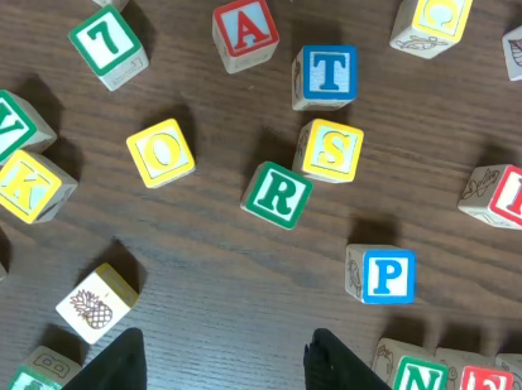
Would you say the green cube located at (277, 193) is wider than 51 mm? Nope
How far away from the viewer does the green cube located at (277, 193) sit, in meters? About 0.227 m.
